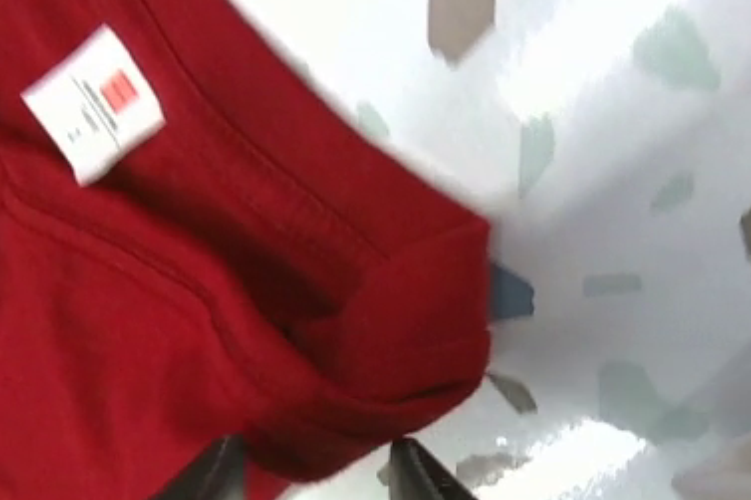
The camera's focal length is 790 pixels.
Q: Is the small white sewn label's width bigger than 0.5in? (yes/no)
A: Yes
